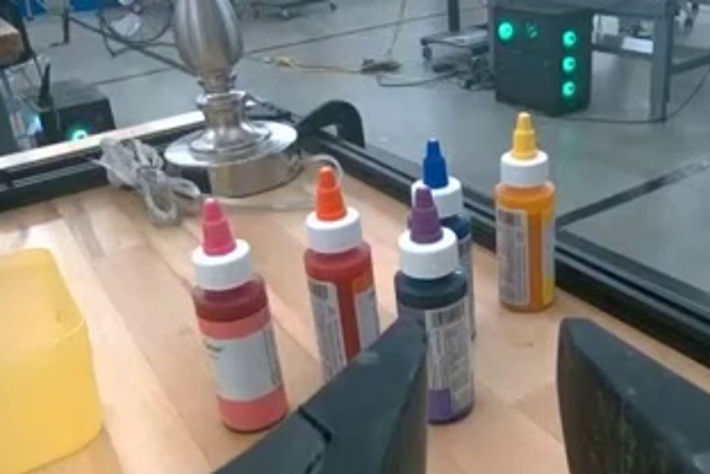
In this gripper camera view, is the orange-yellow bottle @ [524, 190] too wide to fit between fingers that open to 5 cm? True or false?
Answer:
False
The white cap @ [428, 258] won't move. To reach it, does the blue bottle @ [433, 160] go up or down in the image?
Answer:
Down
